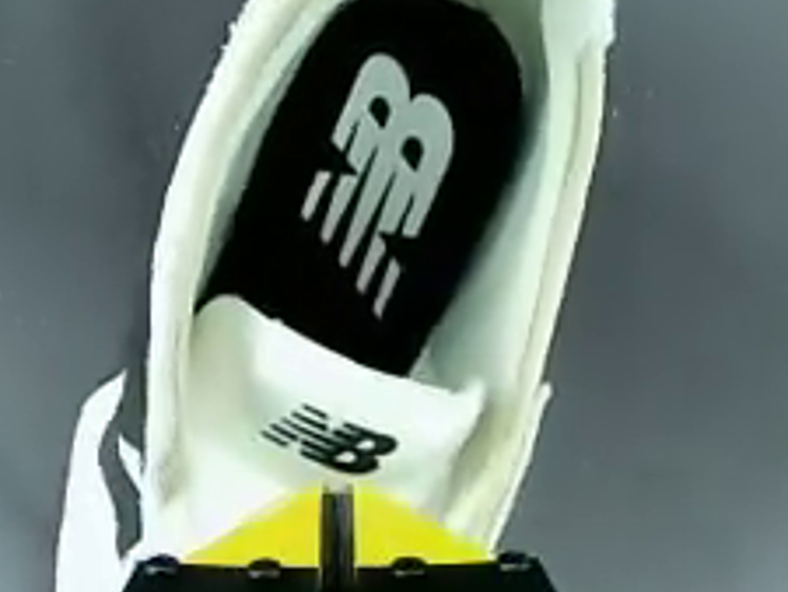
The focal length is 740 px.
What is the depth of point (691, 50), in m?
0.218
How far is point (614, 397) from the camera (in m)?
0.225
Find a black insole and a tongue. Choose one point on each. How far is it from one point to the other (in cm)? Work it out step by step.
Black insole: pixel (390, 148), depth ~ 18.0 cm
Tongue: pixel (281, 415), depth ~ 12.3 cm
Gap in the image plane ~ 5.4 cm
Depth gap = 18.0 - 12.3 = 5.7 cm
Total distance = sqrt(gap in the image plane**2 + depth gap**2) = sqrt(5.4**2 + 5.7**2) = 7.9 cm
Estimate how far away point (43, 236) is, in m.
0.222
